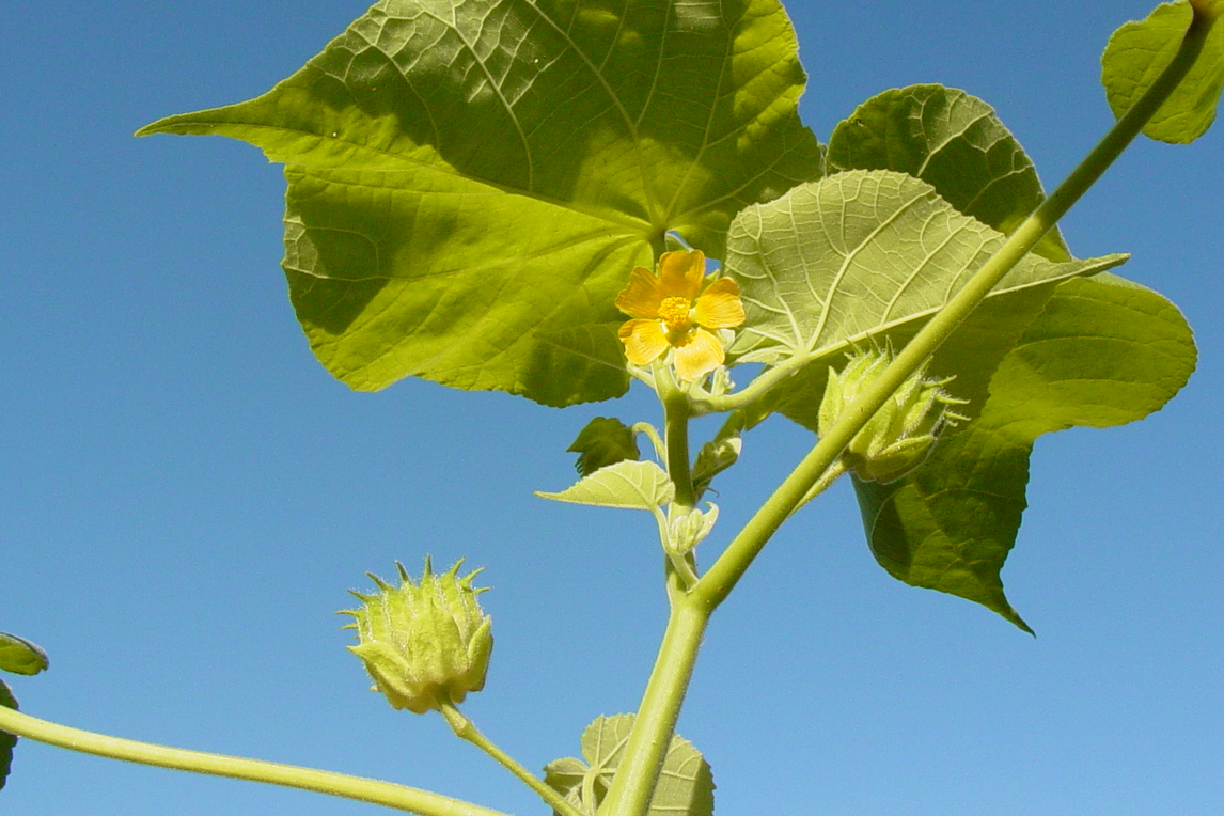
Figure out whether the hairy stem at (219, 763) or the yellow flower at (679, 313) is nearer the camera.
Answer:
Of the hairy stem at (219, 763) and the yellow flower at (679, 313), the one nearer the lens is the hairy stem.
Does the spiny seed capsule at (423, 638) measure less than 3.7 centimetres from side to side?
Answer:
yes
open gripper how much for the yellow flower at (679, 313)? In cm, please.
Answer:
From the image, the width of the yellow flower at (679, 313) is estimated at 2.1 centimetres.
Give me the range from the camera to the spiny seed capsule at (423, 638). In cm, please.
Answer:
The spiny seed capsule at (423, 638) lies at roughly 24.4 centimetres from the camera.
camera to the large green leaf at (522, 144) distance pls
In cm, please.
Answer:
In this image, the depth of the large green leaf at (522, 144) is roughly 27.9 centimetres.
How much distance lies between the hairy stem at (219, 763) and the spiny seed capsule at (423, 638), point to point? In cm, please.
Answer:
The straight-line distance between the hairy stem at (219, 763) and the spiny seed capsule at (423, 638) is 3.4 centimetres.
